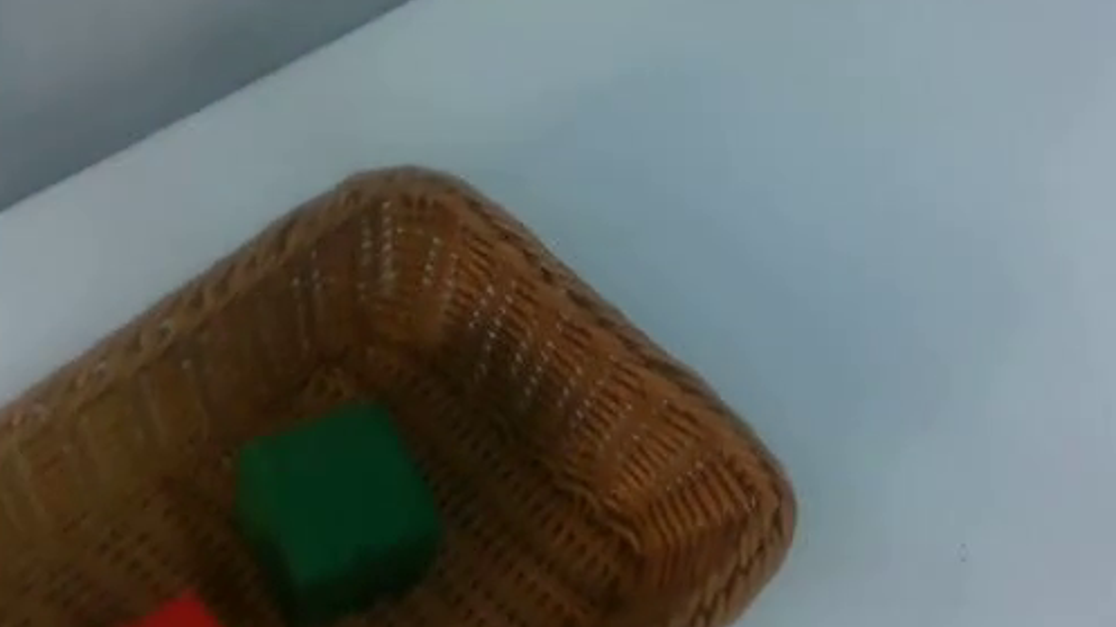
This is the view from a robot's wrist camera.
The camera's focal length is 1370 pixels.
Q: To pick up the green cube, how wide is it across? Roughly is fine. Write numbers in words.
A: six centimetres
Q: The white table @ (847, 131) and the woven basket: which of them is farther from the lens?
A: the white table
Q: What depth does the camera see the green cube at? Roughly is fine. Write numbers in words.
A: forty-two centimetres
